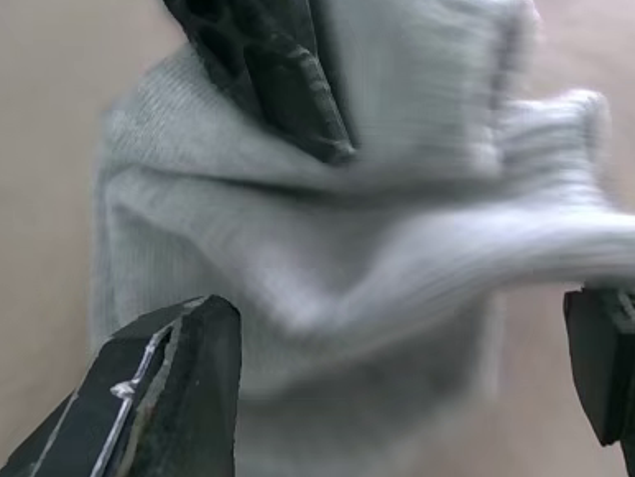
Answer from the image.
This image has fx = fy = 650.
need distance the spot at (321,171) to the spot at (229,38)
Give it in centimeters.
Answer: 2.9 cm.
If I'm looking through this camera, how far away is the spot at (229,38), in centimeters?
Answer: 11.2 cm.
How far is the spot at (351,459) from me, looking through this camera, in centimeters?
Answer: 11.8 cm.
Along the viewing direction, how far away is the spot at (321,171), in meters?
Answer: 0.109 m.
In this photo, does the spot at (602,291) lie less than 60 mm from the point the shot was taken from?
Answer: No.
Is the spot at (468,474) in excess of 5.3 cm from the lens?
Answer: Yes.
